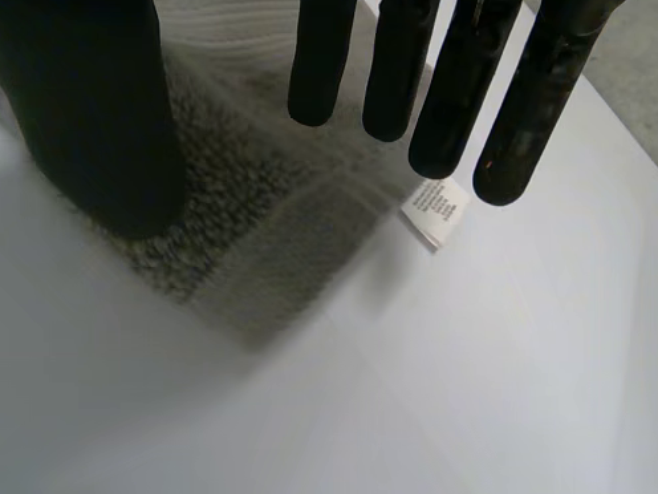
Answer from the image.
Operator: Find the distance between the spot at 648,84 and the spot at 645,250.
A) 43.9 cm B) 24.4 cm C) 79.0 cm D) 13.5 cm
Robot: B)
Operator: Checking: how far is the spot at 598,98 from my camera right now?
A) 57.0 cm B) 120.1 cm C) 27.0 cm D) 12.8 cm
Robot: A)
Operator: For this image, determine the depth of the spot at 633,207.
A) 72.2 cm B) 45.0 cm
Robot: B)
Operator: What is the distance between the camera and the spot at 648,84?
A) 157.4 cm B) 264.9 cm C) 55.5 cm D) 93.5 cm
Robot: C)
